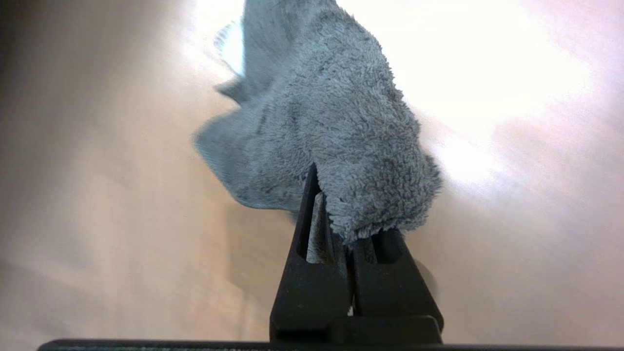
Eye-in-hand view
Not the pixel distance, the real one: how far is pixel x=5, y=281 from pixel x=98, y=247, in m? 0.098
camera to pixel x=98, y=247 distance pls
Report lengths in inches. 9.0
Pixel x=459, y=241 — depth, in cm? 18.9
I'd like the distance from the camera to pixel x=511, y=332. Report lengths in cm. 19.4
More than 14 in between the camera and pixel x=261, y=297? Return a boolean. false
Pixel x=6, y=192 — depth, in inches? 8.9
